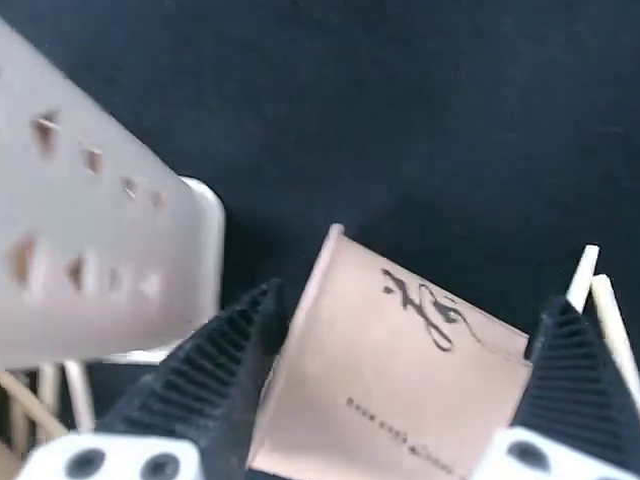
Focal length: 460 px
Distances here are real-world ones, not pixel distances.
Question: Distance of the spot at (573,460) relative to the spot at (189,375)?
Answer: 0.071 metres

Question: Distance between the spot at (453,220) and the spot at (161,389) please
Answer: 0.119 metres

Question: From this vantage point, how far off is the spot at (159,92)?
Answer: 0.197 metres

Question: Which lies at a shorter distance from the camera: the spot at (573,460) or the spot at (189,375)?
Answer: The spot at (573,460)

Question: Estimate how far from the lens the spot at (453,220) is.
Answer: 0.171 metres

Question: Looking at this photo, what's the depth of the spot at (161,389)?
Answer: 0.091 metres

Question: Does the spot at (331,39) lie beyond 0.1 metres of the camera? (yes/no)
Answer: Yes

